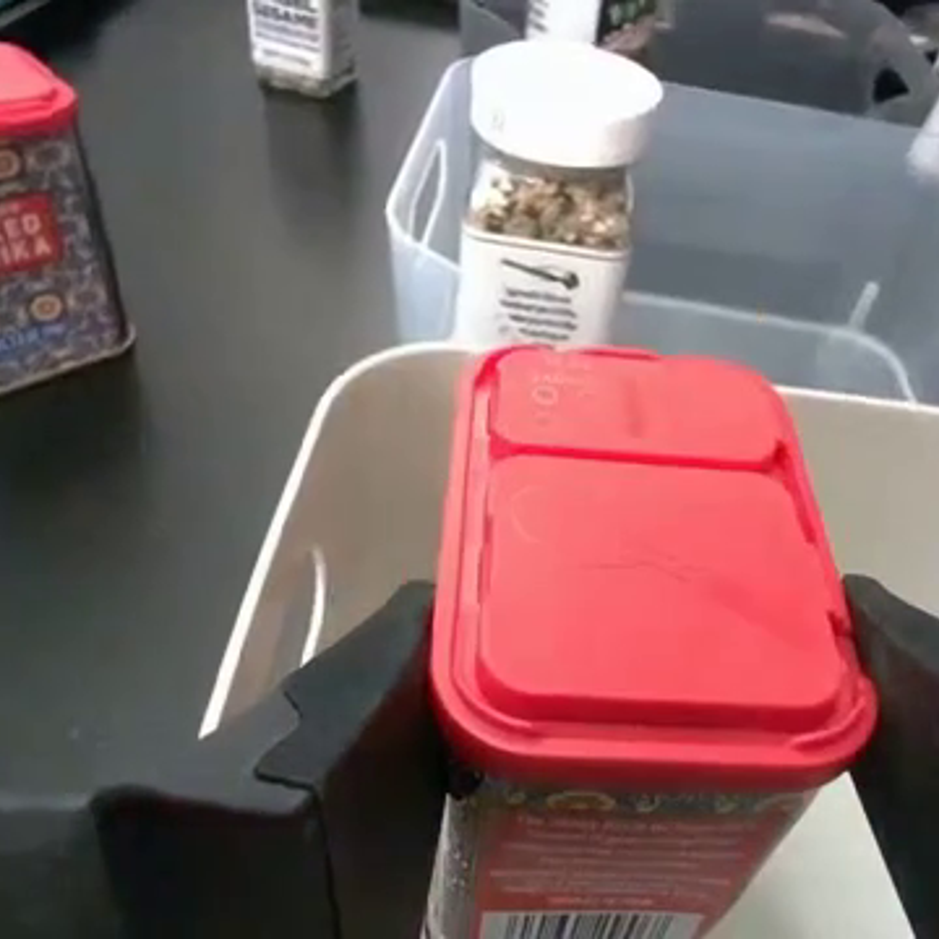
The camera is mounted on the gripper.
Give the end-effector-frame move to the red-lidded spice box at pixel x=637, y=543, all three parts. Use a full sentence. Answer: My fingers reach the red-lidded spice box at pixel x=637, y=543 once I move 1 mm left, 16 mm up and 10 mm back.
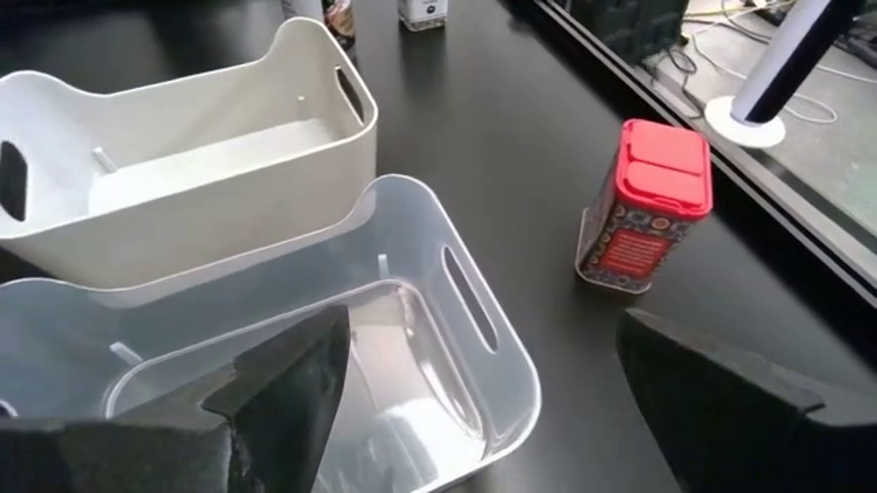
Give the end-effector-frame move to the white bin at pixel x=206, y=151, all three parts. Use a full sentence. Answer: My fingers reach the white bin once I move 193 mm left, 7 mm up and 245 mm forward.
